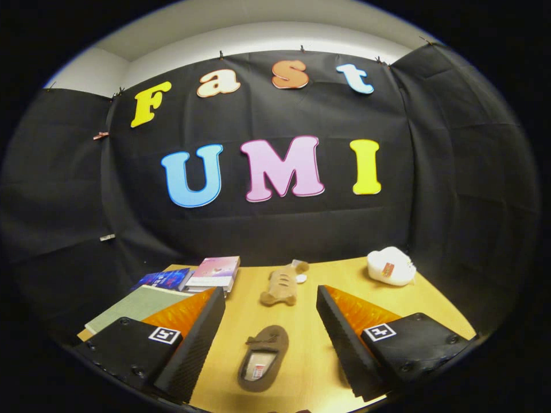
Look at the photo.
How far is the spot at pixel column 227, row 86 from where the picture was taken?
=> 745 mm.
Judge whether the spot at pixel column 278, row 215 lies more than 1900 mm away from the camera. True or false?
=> False.
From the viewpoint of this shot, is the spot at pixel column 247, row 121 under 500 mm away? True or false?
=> False.
